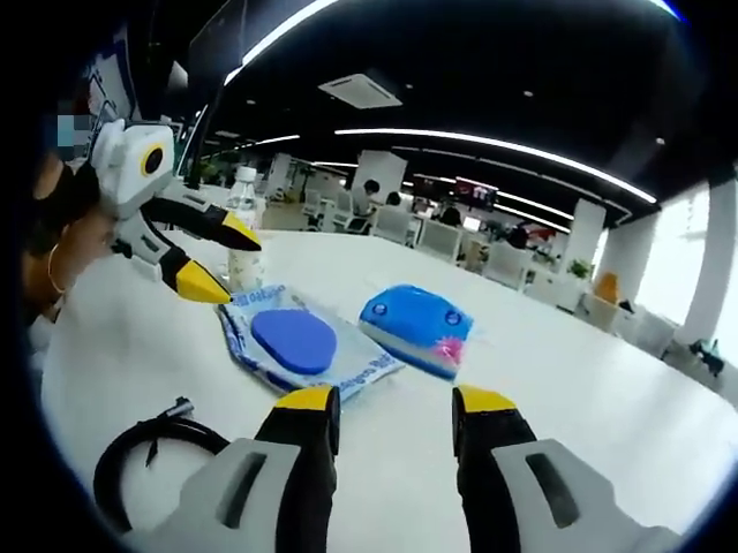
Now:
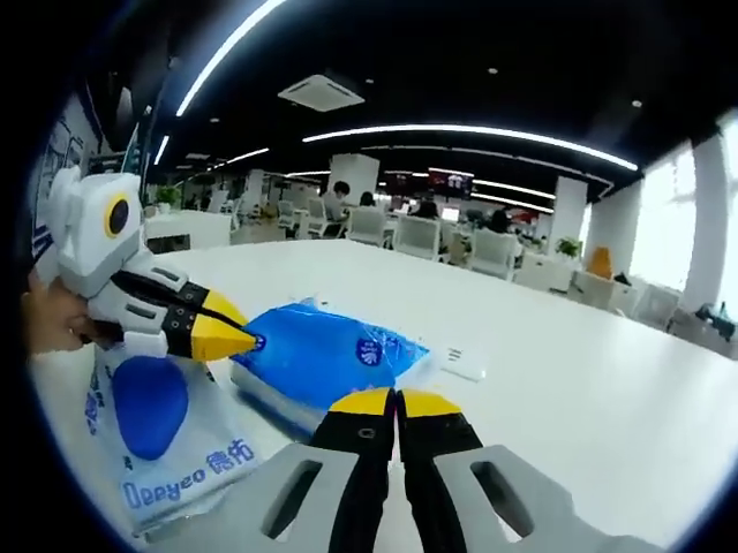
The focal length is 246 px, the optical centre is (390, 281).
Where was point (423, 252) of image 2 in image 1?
[442, 256]
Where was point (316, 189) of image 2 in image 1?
[341, 180]
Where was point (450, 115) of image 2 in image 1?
[481, 127]
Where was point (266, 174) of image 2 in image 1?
[293, 160]
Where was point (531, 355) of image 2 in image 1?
[527, 343]
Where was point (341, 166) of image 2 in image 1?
[370, 162]
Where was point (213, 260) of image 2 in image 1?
[280, 244]
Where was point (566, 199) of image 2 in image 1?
[584, 222]
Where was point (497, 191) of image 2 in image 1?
[518, 205]
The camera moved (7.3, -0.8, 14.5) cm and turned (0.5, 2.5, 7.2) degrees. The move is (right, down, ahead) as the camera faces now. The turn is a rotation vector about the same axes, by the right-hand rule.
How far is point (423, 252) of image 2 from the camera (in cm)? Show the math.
Same point in image 1: (442, 256)
Lens distortion: small
With the camera's turn undone = (442, 256) rotated by (-0.5, -2.5, -7.2) degrees = (428, 253)
Shift in x = 428 - 423 = 5 px, too small to triangulate
Depth ≈ 271.9 cm
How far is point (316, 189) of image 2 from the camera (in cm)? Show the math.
Same point in image 1: (341, 180)
Lens distortion: too large to triangulate
Depth ≈ 447.5 cm
